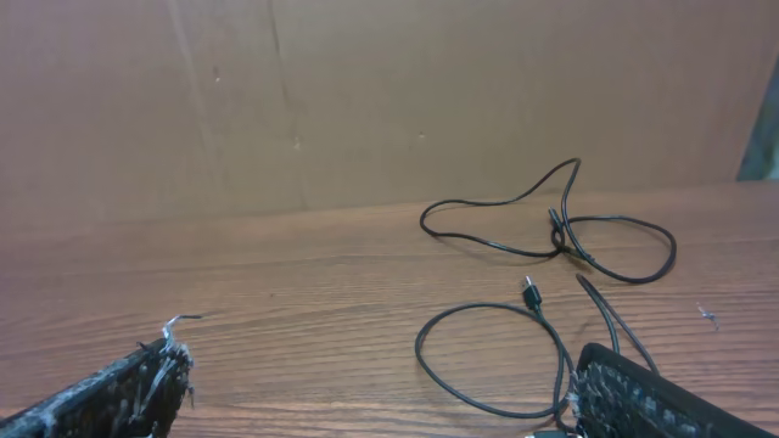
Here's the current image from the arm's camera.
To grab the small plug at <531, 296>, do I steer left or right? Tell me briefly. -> From what I can see, right.
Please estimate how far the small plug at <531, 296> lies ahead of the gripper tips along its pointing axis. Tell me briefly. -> 24.1 centimeters ahead.
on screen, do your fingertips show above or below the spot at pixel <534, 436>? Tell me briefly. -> The fingertips appear above the spot at pixel <534, 436> in the picture.
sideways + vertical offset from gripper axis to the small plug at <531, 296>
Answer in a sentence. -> Move the gripper 13.7 centimeters right and 15.4 centimeters down.
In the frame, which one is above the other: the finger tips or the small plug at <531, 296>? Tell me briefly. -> In the frame, the small plug at <531, 296> is above the finger tips.
